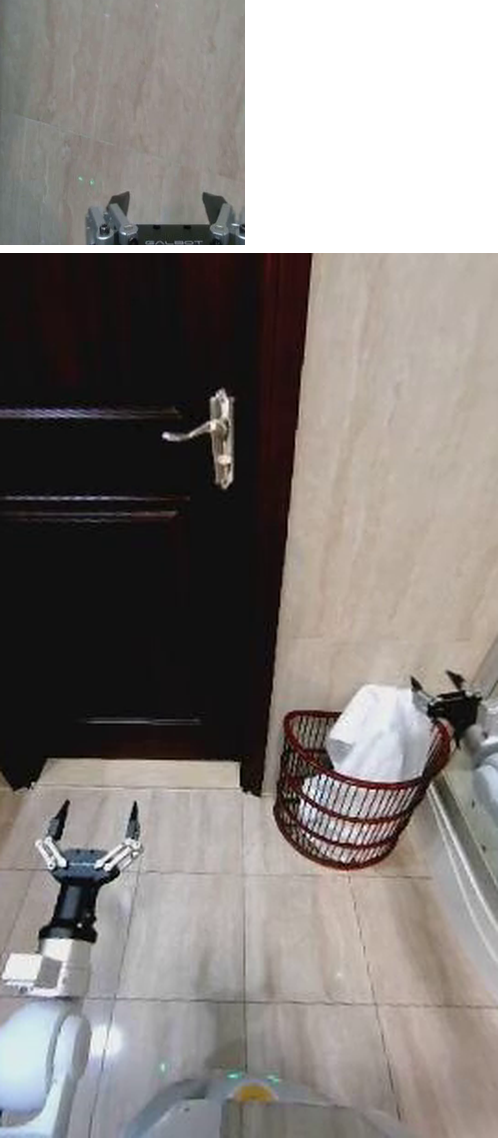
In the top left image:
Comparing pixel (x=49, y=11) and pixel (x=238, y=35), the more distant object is pixel (x=49, y=11).
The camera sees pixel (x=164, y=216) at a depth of 35.4cm.
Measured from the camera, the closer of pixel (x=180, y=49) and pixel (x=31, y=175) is pixel (x=180, y=49).
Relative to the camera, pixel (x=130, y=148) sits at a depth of 35.6cm.
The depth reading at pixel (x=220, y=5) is 29.4cm.
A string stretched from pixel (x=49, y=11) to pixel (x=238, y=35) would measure 29.9cm.
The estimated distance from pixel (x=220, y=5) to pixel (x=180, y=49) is 7.3cm.
